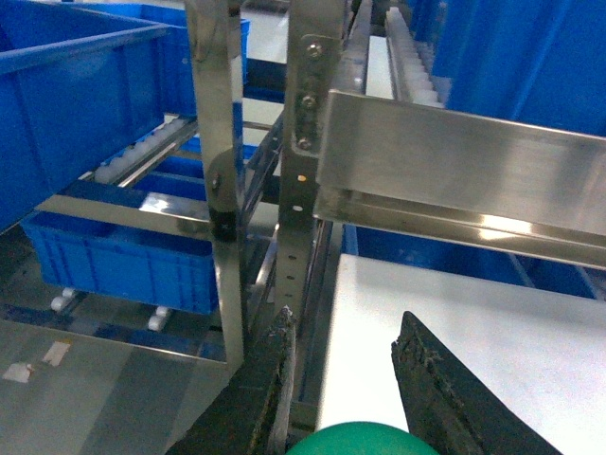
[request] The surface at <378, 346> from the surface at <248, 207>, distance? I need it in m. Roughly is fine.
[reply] 0.30 metres.
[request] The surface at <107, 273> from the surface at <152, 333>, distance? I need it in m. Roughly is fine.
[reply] 0.17 metres.
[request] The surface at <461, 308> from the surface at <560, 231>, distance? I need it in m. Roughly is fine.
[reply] 0.11 metres.
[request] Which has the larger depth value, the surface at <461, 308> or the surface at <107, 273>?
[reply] The surface at <107, 273>.
